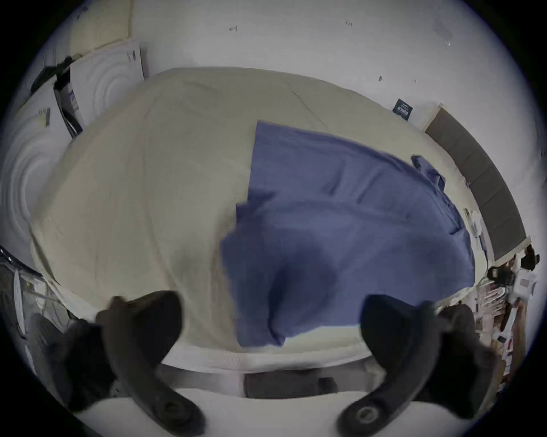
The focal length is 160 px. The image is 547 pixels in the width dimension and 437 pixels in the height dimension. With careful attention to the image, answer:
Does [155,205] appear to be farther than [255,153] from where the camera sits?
No

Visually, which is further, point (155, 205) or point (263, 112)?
point (263, 112)

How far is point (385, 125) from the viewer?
48.7 centimetres

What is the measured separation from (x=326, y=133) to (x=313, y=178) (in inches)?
6.60

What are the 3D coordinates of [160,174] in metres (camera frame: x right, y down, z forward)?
(-0.169, -0.067, 0.197)

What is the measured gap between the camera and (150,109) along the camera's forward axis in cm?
29.1

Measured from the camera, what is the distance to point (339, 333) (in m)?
0.156

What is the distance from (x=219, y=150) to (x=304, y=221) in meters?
0.172

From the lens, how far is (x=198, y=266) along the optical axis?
154mm

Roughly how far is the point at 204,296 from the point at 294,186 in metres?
0.170

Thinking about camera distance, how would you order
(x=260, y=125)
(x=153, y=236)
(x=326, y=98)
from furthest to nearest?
1. (x=326, y=98)
2. (x=260, y=125)
3. (x=153, y=236)

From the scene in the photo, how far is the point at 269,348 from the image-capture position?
0.136 metres

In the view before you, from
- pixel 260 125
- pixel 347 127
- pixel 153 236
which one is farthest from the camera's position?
pixel 347 127

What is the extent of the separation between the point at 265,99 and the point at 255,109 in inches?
3.17

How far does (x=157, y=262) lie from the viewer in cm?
14.6

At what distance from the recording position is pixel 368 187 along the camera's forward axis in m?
0.227

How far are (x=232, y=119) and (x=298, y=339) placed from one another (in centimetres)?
37.9

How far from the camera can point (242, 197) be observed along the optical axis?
19.9 centimetres

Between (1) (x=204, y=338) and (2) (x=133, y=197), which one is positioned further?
(2) (x=133, y=197)

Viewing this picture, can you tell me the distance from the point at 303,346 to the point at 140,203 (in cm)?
27.4

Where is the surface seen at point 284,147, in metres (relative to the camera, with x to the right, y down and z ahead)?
(0.017, -0.119, 0.251)

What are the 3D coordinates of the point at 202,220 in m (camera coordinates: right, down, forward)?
(-0.084, 0.002, 0.177)

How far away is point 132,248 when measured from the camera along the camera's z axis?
0.479ft
